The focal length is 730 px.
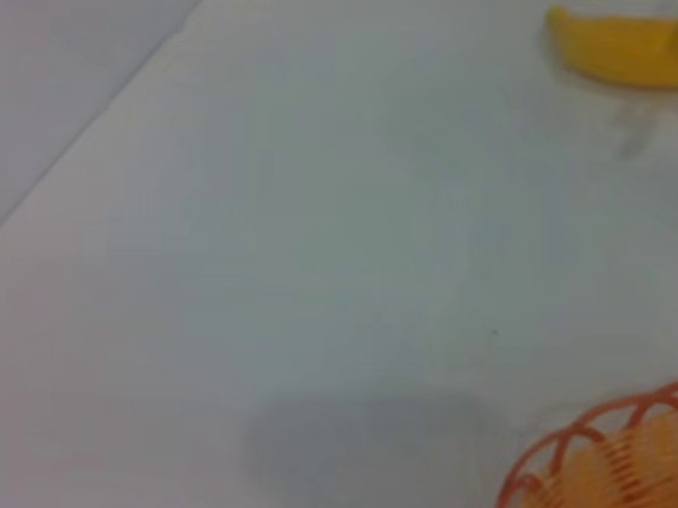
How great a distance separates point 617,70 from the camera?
0.42m

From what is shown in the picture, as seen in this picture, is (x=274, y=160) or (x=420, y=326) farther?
(x=274, y=160)

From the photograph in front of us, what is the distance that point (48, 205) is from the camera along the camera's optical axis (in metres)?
0.42

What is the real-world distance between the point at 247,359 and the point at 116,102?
0.22 m

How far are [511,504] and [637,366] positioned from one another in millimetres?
83

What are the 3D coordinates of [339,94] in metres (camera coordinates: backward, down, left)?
(-0.452, -0.099, 0.000)

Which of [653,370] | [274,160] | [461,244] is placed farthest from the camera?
[274,160]

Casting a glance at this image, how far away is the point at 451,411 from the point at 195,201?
189 mm

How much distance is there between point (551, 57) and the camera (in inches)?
17.59

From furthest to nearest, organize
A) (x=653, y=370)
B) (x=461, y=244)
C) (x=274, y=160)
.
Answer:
1. (x=274, y=160)
2. (x=461, y=244)
3. (x=653, y=370)

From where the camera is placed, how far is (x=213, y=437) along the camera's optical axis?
1.043 feet

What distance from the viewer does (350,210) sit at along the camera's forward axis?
0.39 meters

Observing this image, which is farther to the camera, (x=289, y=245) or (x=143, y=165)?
(x=143, y=165)

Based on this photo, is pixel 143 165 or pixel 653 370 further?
pixel 143 165

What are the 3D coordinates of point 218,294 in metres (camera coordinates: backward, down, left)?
(-0.367, 0.021, 0.061)

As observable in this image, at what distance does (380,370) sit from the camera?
327 millimetres

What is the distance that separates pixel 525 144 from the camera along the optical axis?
40.3 centimetres

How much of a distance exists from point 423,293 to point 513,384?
0.202 ft

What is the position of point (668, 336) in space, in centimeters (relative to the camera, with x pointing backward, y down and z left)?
(-31.9, 3.6, -14.1)

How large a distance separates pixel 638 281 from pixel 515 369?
0.243 ft

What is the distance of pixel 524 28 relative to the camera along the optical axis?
0.47 meters

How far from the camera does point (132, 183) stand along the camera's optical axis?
0.43 metres

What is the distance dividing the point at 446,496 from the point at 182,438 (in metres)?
0.12
